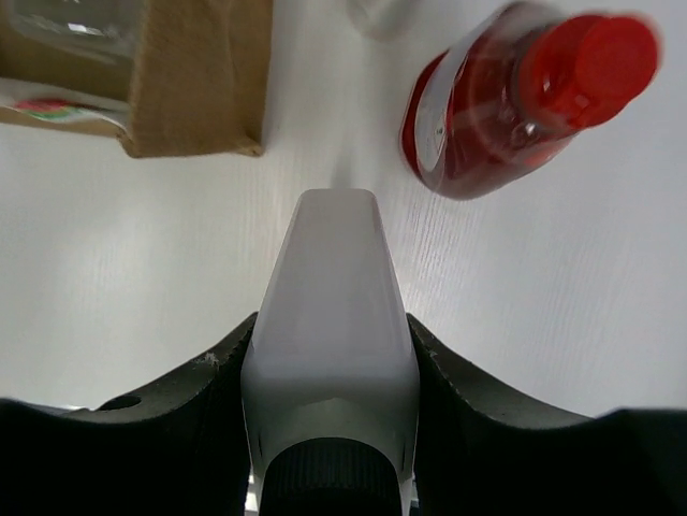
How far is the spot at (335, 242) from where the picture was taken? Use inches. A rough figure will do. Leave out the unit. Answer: 6
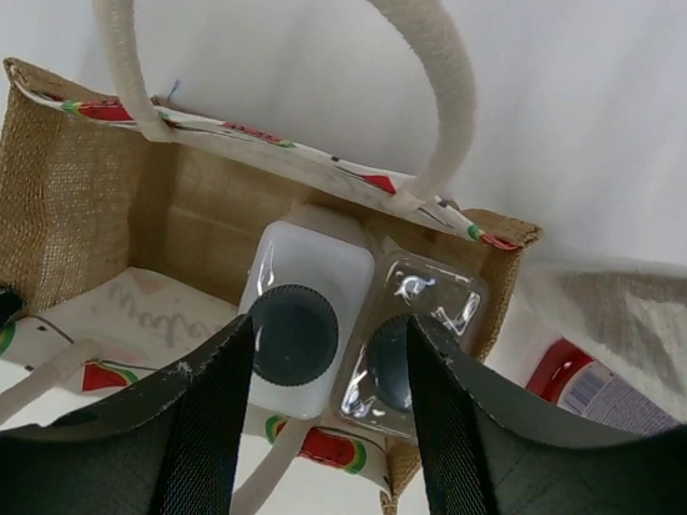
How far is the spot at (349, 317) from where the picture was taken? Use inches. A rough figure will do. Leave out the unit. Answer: 7
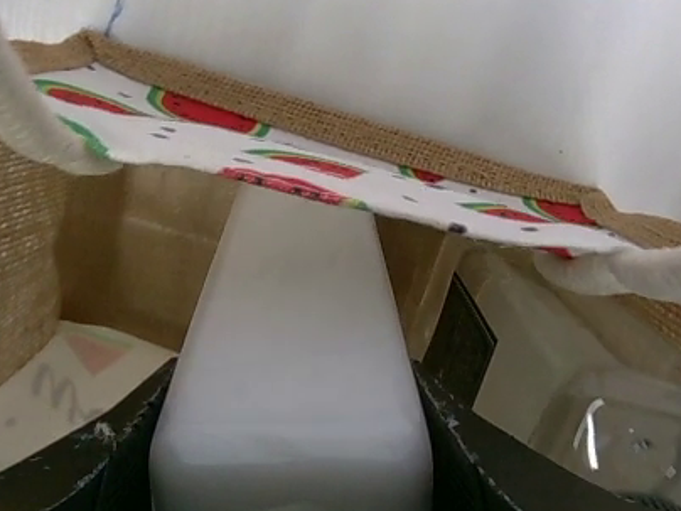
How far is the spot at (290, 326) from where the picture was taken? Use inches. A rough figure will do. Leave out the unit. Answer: 5
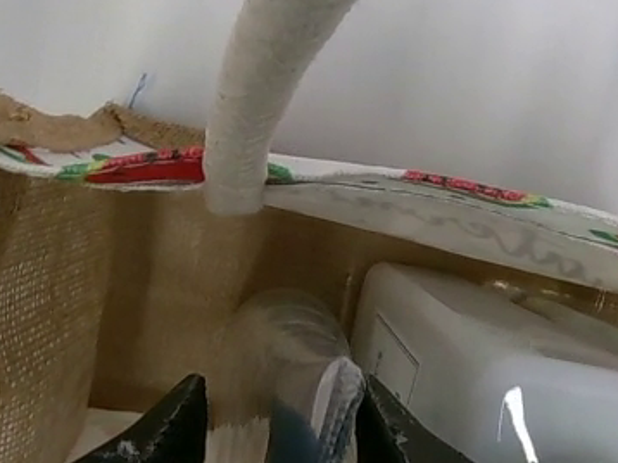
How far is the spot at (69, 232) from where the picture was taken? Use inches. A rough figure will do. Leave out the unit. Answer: 7
